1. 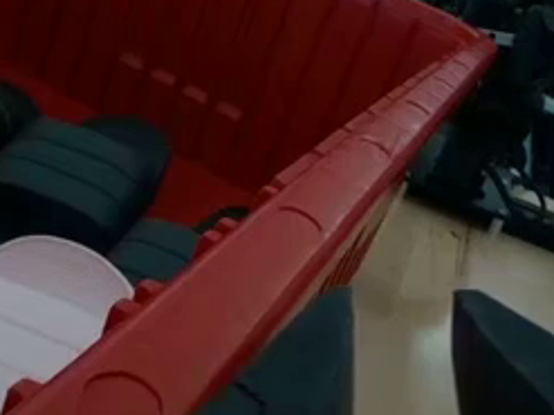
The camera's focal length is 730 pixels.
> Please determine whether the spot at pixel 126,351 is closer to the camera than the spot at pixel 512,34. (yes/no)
yes
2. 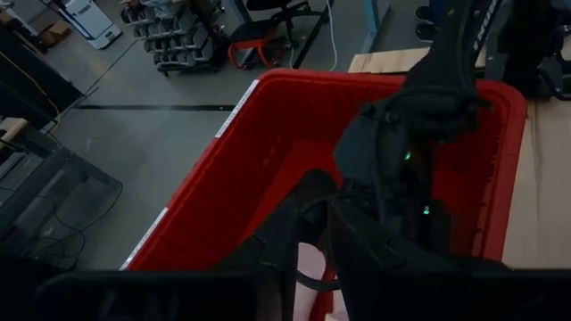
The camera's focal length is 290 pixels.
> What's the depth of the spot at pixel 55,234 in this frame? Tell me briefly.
The spot at pixel 55,234 sits 90.7 inches from the camera.
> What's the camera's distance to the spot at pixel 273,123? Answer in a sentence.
The spot at pixel 273,123 appears at a camera distance of 24.1 inches.
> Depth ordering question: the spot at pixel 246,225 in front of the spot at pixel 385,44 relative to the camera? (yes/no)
yes
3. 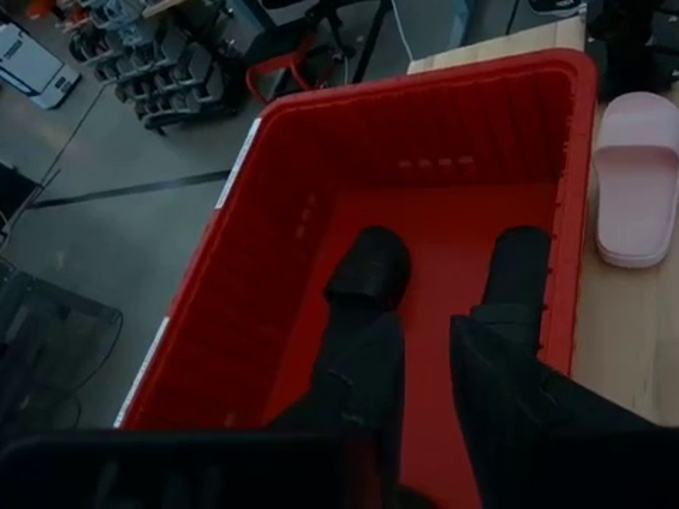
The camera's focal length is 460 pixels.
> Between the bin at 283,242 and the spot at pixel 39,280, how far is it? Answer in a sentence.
Going straight from the spot at pixel 39,280 to the bin at 283,242 covers 85.1 inches.
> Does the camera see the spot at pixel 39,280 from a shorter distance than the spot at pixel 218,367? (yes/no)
no
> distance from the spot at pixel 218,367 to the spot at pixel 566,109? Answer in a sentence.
The distance separating the spot at pixel 218,367 and the spot at pixel 566,109 is roughly 20.2 inches.
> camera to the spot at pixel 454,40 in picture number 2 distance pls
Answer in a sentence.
The distance from the camera to the spot at pixel 454,40 in picture number 2 is 11.1 inches.
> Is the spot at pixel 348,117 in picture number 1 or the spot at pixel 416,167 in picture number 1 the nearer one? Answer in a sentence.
In the comparison between the spot at pixel 348,117 in picture number 1 and the spot at pixel 416,167 in picture number 1, the closer to the camera is the spot at pixel 348,117 in picture number 1.
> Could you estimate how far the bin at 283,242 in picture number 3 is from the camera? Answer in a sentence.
Along the camera's viewing axis, the bin at 283,242 in picture number 3 is 26.5 inches out.
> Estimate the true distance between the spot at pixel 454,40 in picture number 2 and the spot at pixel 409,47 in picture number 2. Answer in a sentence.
The spot at pixel 409,47 in picture number 2 lies at a distance from the spot at pixel 454,40 in picture number 2 of about 82.6 inches.
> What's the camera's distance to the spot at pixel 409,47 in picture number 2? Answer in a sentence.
In camera coordinates, the spot at pixel 409,47 in picture number 2 has a depth of 83.1 inches.
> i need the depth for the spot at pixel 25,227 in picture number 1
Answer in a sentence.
The spot at pixel 25,227 in picture number 1 sits 15.5 inches from the camera.
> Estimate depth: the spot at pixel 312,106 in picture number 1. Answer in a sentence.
Measured from the camera, the spot at pixel 312,106 in picture number 1 is 21.7 inches away.
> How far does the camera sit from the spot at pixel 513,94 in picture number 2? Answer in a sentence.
The spot at pixel 513,94 in picture number 2 lies at roughly 14.5 inches from the camera.
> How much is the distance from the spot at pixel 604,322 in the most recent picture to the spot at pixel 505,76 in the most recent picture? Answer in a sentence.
The estimated distance from the spot at pixel 505,76 in the most recent picture to the spot at pixel 604,322 in the most recent picture is 11.6 inches.
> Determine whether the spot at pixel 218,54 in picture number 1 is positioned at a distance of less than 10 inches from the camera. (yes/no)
no
